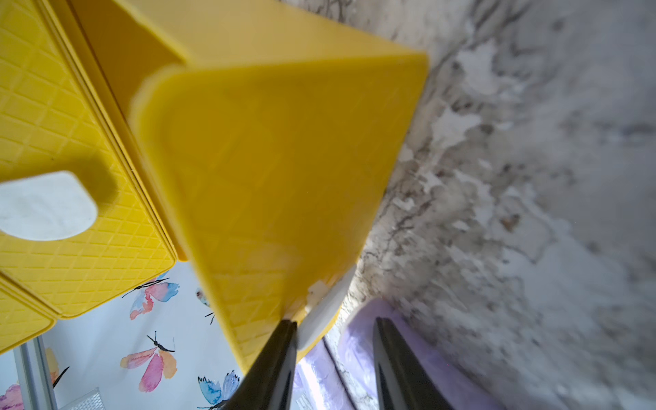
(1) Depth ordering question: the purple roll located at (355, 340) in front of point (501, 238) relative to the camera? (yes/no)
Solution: No.
